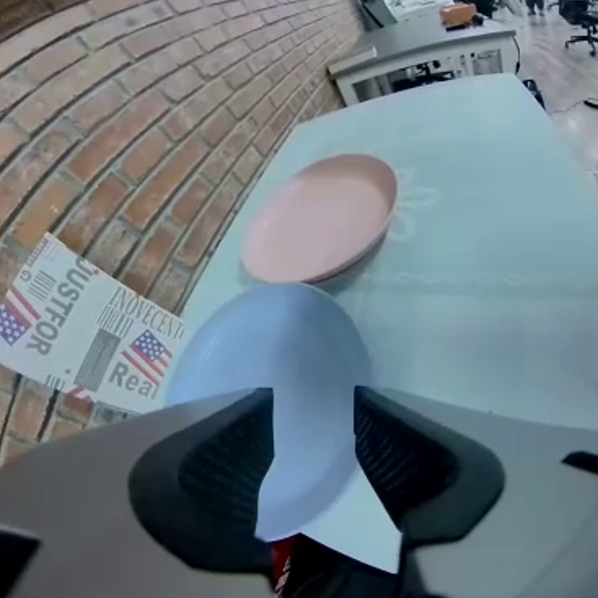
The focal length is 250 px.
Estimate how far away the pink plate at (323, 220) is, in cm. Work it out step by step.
Real span ≈ 27.7 cm
Edge pixels: (254, 277), (388, 165)
Span in pixels = √((388 - 254)² + (277 - 165)²) = 175 px
Distance from the camera = focal length × real span / span in pixels = 250 × 27.7 / 175 = 39.6 cm
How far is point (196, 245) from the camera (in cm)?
51.9
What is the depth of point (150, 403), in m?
0.361
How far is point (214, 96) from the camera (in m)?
0.542
